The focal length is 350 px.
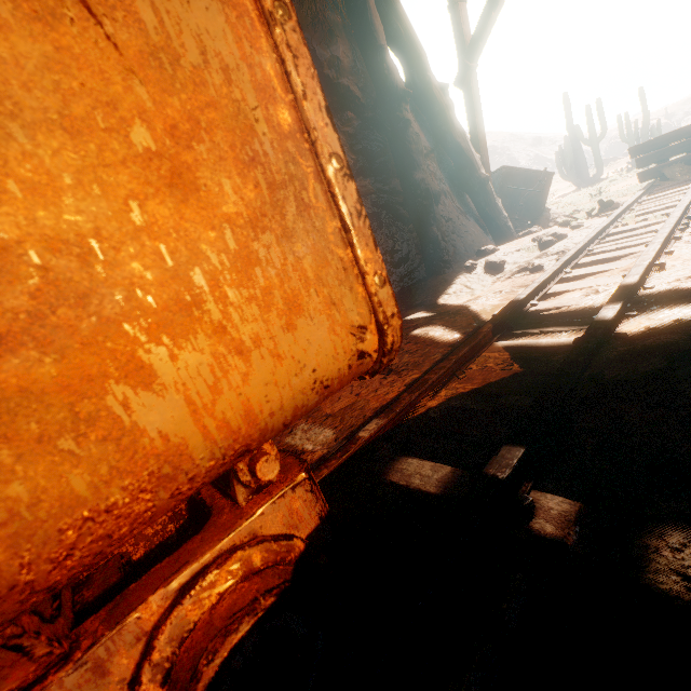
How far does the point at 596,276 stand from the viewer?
293 cm

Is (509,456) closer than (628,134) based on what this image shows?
Yes

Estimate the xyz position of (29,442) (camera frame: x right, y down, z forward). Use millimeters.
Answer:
(-329, 101, 360)

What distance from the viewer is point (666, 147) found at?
5.71m

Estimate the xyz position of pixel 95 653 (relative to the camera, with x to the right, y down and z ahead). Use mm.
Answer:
(-423, 522, 585)

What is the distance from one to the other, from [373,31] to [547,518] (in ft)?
18.3

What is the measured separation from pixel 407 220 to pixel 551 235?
1989 millimetres

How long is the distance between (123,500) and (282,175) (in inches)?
20.1

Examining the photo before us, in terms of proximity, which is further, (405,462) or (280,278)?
(405,462)

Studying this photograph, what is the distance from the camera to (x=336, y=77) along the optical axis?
13.7 ft

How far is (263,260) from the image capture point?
533mm

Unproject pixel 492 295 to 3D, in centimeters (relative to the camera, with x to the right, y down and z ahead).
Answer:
(154, -52, 361)

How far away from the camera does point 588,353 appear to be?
5.41 feet

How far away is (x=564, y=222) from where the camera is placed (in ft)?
18.3

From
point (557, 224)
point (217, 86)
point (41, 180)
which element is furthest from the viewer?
point (557, 224)

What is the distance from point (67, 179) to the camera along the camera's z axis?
1.28 ft

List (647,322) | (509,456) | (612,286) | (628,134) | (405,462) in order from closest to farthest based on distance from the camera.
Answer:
(509,456) → (405,462) → (647,322) → (612,286) → (628,134)

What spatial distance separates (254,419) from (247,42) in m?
0.58

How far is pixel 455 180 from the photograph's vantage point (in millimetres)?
5938

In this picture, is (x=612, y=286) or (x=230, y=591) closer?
(x=230, y=591)

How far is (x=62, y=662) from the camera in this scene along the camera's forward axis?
57 cm

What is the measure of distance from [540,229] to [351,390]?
5.53m

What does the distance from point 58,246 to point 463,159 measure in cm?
633
